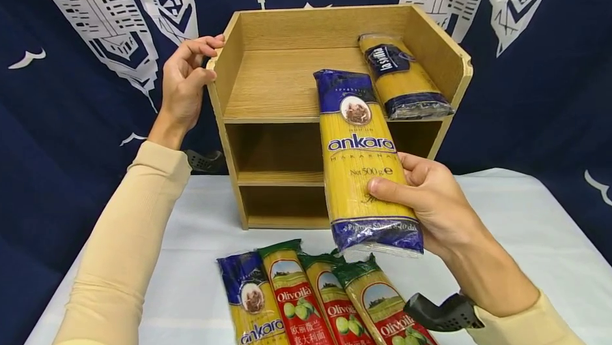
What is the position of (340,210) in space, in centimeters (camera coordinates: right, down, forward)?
(3.4, 4.1, 31.3)

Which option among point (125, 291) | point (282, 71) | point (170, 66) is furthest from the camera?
point (282, 71)

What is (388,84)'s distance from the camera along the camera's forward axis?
440 mm

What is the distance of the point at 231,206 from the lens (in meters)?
0.70

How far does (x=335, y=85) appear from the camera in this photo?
0.42m

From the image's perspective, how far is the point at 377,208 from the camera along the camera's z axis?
0.31 meters

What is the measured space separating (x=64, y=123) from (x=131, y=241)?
406 millimetres

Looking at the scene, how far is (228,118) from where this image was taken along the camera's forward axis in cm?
42.3

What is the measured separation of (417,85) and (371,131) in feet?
0.39

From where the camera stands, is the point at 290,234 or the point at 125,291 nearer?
the point at 125,291

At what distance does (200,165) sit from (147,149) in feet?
0.24

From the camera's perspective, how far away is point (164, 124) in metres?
0.38

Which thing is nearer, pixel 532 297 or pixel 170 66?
pixel 532 297

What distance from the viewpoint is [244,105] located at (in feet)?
1.46

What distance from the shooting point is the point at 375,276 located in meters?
0.56

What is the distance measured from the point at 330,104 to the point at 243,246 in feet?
1.19

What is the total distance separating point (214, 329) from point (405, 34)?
2.130 ft

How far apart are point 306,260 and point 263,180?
0.18m

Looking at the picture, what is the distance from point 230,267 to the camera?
1.877 ft

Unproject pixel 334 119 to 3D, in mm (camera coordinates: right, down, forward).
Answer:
(35, -73, 387)

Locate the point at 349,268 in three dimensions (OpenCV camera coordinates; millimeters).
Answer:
(75, 189, 575)

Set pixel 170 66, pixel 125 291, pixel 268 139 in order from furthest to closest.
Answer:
pixel 268 139 > pixel 170 66 > pixel 125 291

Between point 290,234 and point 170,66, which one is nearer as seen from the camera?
point 170,66
